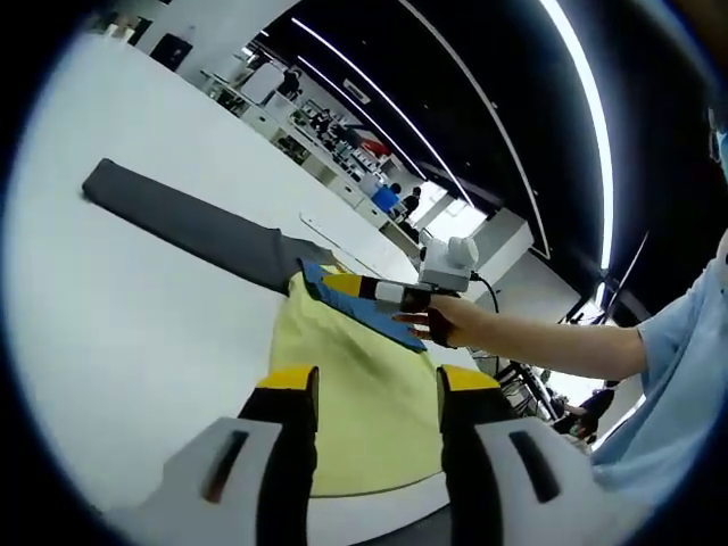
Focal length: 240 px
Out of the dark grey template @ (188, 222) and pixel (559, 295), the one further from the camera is pixel (559, 295).
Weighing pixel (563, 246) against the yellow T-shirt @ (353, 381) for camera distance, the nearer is the yellow T-shirt @ (353, 381).
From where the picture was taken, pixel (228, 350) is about 0.168 metres away.
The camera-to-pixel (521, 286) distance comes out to 4.632 metres.
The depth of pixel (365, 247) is 0.804 metres.
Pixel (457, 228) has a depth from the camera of 5.291 metres.
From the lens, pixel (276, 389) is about 0.083 metres away.
